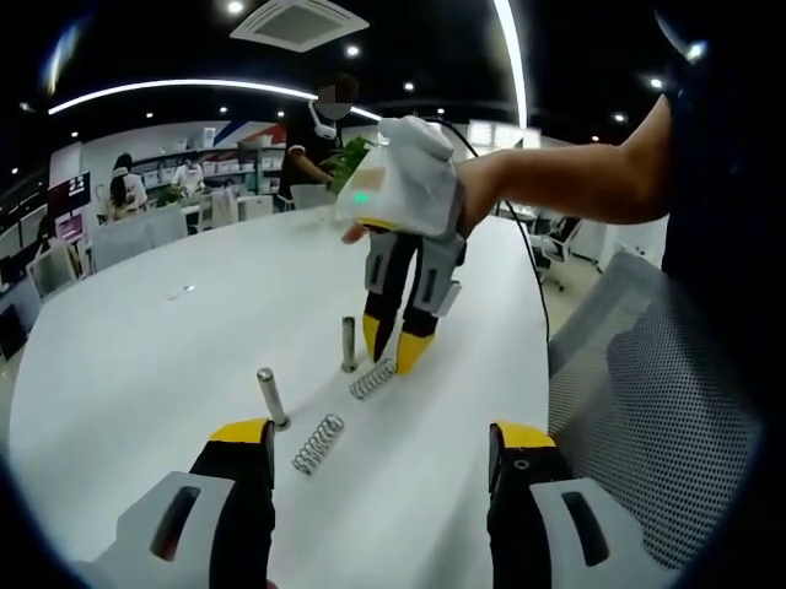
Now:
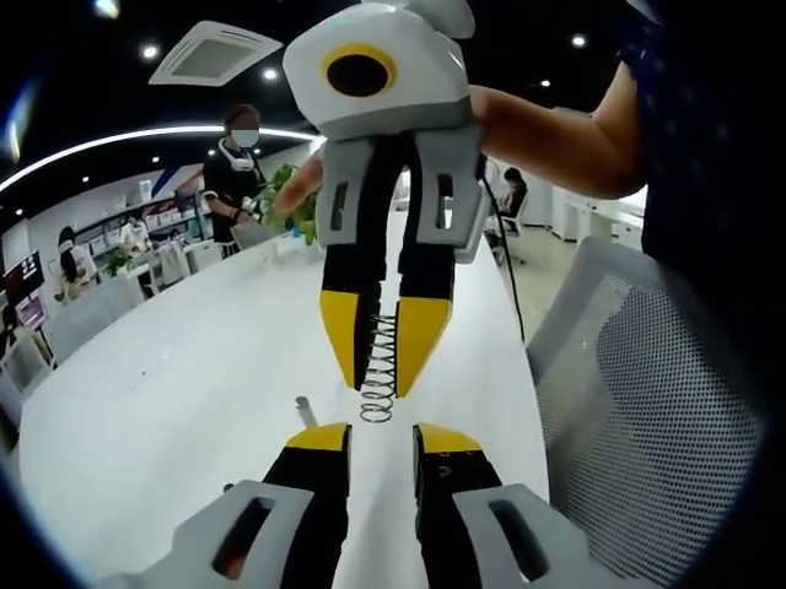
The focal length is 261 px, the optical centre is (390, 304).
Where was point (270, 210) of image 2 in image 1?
[338, 177]
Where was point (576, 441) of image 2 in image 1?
[574, 432]
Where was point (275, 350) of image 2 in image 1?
[321, 292]
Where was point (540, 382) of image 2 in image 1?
[554, 376]
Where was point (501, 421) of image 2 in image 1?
[512, 392]
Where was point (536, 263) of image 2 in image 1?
[574, 292]
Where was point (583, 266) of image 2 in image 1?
[611, 278]
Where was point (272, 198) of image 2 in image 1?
[340, 165]
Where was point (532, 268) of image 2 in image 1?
[569, 296]
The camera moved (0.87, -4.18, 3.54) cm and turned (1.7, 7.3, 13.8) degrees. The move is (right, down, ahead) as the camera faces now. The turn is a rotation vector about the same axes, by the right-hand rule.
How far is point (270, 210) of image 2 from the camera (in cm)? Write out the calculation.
Match in image 1: (338, 177)
Lens distortion: too large to triangulate
Depth by eye ≈ 70.7 cm
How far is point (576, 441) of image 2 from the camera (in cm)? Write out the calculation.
Match in image 1: (574, 432)
Lens distortion: too large to triangulate
Depth by eye ≈ 18.0 cm
